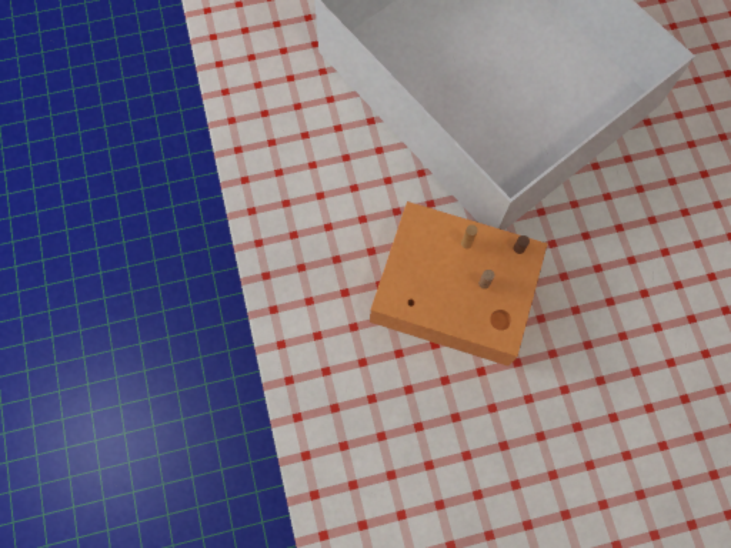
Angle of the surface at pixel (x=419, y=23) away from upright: 90°
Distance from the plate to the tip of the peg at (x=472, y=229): 3cm
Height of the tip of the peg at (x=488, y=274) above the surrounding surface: 2cm
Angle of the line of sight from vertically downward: 19°
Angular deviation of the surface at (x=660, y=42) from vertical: 0°
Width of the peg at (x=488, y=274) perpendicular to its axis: 1cm
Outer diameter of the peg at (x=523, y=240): 1cm
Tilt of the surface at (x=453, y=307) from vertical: 90°
